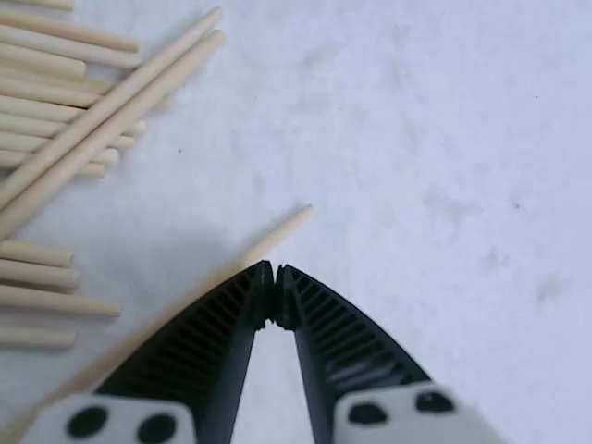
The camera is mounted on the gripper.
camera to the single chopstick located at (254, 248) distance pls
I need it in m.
The depth is 0.142 m.
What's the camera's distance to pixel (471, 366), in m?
Maybe 0.161 m.
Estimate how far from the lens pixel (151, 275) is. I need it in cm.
13.4 cm or so.
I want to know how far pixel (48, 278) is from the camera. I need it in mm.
Around 121 mm.
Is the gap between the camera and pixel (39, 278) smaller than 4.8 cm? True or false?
false
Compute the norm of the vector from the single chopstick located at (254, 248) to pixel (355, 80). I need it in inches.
It comes to 3.0 in.
